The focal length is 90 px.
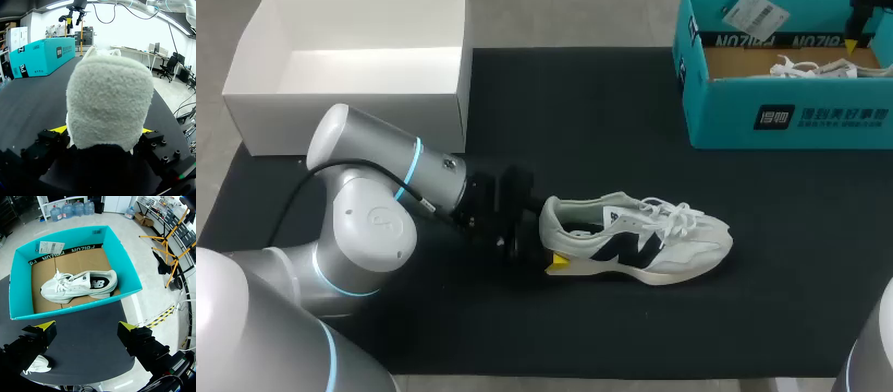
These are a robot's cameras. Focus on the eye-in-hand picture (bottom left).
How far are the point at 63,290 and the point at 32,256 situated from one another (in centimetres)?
25.6

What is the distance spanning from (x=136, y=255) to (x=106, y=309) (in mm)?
1502

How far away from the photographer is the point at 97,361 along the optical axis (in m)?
0.297

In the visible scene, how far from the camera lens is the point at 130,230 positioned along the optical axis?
5.265ft

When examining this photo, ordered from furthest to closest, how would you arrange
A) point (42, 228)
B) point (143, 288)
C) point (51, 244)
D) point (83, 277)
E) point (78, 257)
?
point (42, 228)
point (143, 288)
point (78, 257)
point (51, 244)
point (83, 277)

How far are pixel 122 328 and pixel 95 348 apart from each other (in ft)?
0.935

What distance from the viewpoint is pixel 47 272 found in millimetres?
346

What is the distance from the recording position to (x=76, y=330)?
31.8cm

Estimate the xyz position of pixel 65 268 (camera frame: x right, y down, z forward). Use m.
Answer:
(-0.149, -0.118, 0.365)

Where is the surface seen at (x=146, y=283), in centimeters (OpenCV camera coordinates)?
(83.0, -17.0, 130.4)

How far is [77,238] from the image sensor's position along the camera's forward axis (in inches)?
11.71

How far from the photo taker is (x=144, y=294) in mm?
1254

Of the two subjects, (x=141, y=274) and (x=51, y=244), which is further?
(x=141, y=274)

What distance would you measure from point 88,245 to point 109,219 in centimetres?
217.2

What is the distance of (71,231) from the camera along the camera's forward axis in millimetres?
255

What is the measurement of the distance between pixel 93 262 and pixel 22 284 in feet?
1.088

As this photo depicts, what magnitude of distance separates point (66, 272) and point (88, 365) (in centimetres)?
43.9

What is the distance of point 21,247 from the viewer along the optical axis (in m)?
0.210

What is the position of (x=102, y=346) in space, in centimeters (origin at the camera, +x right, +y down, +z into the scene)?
(2.6, 22.2, 31.6)

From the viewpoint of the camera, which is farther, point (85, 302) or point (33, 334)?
point (85, 302)

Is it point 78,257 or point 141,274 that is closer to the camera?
point 78,257

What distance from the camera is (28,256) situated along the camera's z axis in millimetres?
274

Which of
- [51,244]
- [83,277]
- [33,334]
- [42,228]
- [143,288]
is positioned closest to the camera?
[33,334]
